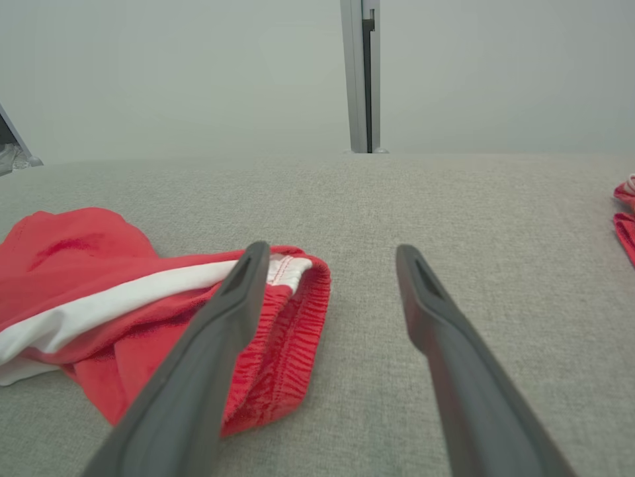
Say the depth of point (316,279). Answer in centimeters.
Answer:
around 17.6 cm
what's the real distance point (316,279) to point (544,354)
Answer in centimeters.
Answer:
around 12.8 cm
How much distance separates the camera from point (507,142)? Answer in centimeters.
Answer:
around 64.1 cm
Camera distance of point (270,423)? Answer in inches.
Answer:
around 6.3 in
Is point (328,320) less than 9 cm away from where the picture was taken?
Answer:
no
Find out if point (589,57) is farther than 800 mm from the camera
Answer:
no
